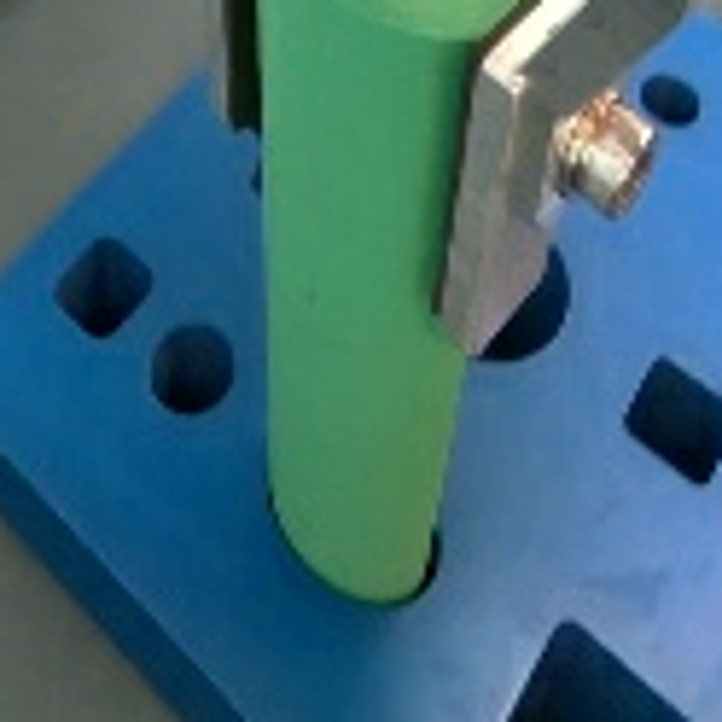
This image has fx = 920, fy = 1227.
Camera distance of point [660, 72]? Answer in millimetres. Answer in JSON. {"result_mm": 293}
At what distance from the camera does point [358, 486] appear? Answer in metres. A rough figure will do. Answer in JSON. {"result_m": 0.18}
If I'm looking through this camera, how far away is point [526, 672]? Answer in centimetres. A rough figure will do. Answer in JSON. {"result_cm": 20}
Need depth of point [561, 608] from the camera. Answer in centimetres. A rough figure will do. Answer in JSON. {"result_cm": 21}
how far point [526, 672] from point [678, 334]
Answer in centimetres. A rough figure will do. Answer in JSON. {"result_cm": 9}
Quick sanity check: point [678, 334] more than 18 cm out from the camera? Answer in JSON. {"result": true}
